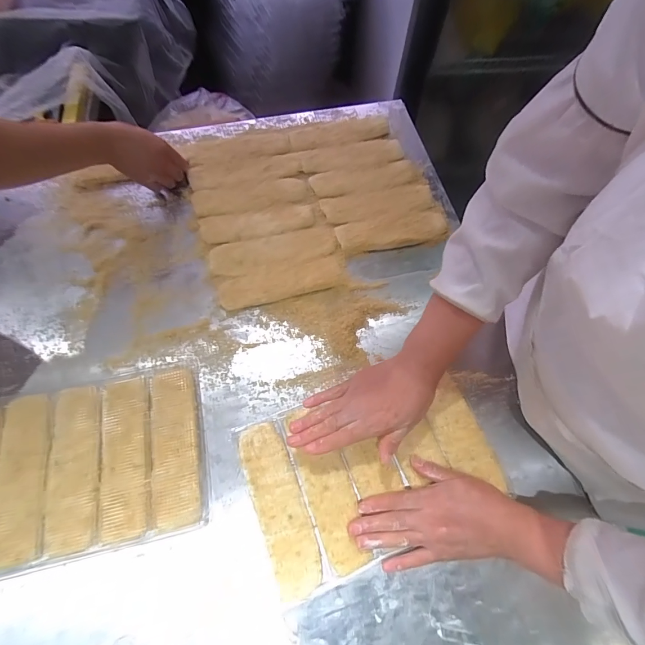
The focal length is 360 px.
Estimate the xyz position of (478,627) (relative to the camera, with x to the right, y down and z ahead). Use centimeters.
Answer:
(17.2, 33.5, 39.1)

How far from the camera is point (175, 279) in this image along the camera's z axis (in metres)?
0.557

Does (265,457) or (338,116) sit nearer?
(265,457)

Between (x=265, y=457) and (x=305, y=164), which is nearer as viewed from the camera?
(x=265, y=457)

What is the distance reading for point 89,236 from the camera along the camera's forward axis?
0.577 metres

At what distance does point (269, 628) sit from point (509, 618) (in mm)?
266

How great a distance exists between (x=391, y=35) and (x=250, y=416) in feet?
3.683

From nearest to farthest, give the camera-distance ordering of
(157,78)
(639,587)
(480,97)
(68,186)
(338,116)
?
1. (639,587)
2. (68,186)
3. (338,116)
4. (157,78)
5. (480,97)

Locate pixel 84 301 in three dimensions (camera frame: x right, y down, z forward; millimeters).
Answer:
(-357, -32, 533)

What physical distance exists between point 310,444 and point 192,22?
108.4 centimetres

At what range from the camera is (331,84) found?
1062 millimetres

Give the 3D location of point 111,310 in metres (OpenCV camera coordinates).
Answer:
(-0.314, -0.017, 0.529)

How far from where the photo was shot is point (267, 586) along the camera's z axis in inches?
15.67

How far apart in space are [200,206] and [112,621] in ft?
1.830

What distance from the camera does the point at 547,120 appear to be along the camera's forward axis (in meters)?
0.276

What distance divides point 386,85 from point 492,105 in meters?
0.335

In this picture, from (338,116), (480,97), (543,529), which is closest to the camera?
(543,529)

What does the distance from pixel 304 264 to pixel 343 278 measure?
0.211ft

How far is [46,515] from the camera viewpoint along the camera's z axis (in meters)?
0.412

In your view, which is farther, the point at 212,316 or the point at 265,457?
the point at 212,316

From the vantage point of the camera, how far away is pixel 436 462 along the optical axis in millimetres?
441

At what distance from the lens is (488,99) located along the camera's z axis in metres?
1.001

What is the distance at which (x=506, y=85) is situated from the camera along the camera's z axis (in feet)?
3.225
